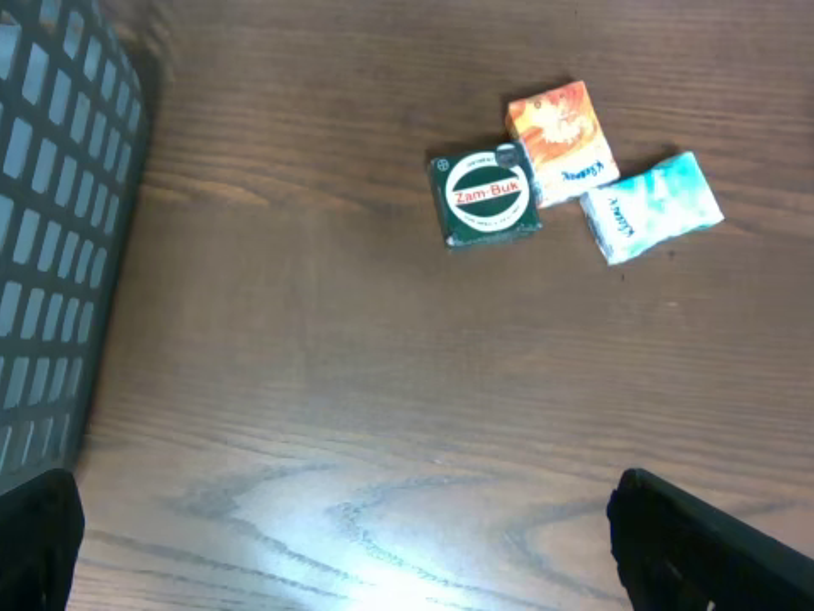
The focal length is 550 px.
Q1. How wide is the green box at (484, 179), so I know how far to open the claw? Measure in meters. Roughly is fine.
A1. 0.07 m

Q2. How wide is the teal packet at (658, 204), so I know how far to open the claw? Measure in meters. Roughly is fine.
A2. 0.05 m

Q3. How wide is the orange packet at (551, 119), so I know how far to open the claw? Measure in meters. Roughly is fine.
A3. 0.05 m

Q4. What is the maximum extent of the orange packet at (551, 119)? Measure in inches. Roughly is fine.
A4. 3 in

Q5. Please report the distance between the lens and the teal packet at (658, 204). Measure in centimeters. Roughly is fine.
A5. 35 cm

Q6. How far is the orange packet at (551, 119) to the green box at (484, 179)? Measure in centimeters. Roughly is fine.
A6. 6 cm

